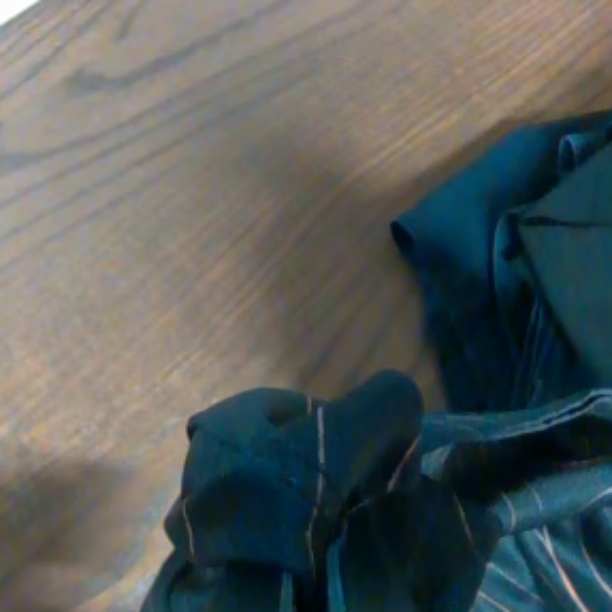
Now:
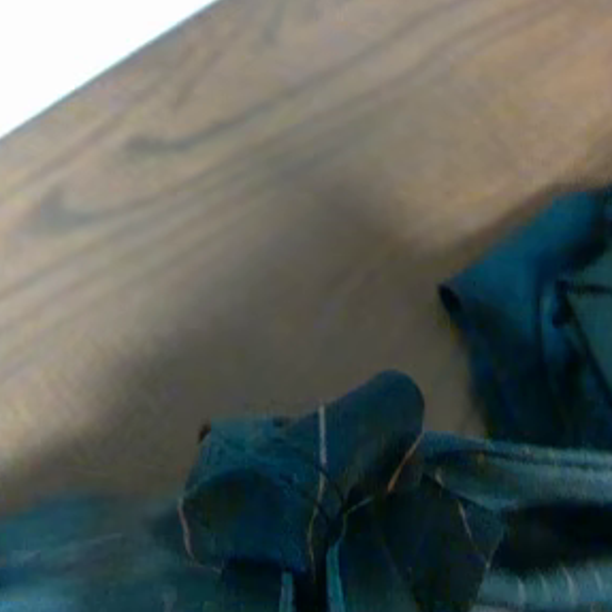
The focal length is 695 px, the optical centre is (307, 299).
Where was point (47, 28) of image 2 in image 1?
out of view
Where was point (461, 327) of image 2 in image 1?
[413, 264]
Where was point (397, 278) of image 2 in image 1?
[349, 216]
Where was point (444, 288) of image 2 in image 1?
[396, 225]
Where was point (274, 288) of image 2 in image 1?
[222, 228]
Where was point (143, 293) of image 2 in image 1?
[87, 234]
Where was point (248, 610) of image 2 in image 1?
on the gripper
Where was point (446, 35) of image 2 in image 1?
out of view
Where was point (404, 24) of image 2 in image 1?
out of view
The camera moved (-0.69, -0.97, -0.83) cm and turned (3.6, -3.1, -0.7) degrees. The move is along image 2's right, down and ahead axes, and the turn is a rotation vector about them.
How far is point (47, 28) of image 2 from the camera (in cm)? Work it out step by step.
In image 1: out of view, so can't triangulate
Depth by eye: about 42.5 cm
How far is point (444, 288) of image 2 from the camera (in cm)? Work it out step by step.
In image 1: (396, 225)
Lens distortion: small
Corrected for the turn = (396, 225) rotated by (-3.6, 3.1, 0.7) degrees = (435, 270)
Parallax in y = 270 - 288 = -18 px
Pixels from centre = 270 - 299 = -29 px
Depth = (focal length * move down - pixels from centre * move ahead) / parallax = (695 * (-0.97) - (-29) * (-0.83)) / (-18) = (-674.15 - 24.07) / (-18) = -698.22 / (-18) = 38.8 cm
